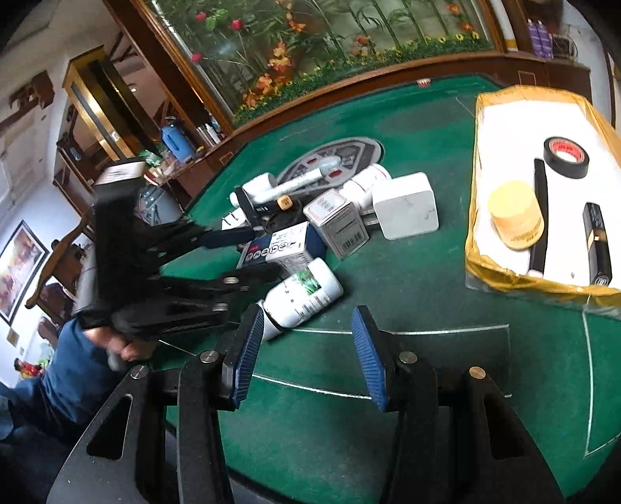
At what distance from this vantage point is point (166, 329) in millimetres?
128

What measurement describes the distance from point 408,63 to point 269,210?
1.219m

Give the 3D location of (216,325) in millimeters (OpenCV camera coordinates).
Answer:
(-60, 47, 143)

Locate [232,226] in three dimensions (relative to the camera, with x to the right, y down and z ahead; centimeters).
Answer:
(-10.5, -3.5, 31.5)

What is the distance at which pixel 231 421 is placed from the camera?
0.153 m

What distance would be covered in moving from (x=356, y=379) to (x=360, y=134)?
39.2 centimetres

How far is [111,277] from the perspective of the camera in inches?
4.07

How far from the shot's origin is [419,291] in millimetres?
161

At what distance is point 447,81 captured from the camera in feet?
1.437

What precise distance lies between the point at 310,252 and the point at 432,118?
13.19 inches

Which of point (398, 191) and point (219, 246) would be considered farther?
point (219, 246)

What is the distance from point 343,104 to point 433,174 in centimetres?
50.4

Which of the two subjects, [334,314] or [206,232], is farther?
[206,232]

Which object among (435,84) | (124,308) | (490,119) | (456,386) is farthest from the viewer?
(435,84)

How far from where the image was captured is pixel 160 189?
1070 millimetres

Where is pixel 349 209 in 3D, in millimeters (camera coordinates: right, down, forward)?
(31, -34, 190)

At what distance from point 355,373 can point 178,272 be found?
0.339m

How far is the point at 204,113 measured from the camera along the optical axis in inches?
56.27

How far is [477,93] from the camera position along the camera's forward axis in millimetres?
336

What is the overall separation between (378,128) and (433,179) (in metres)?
0.207

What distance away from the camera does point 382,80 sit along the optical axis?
98.6 centimetres

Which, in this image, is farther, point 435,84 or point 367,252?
point 435,84

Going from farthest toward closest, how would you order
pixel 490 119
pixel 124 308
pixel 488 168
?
1. pixel 490 119
2. pixel 488 168
3. pixel 124 308
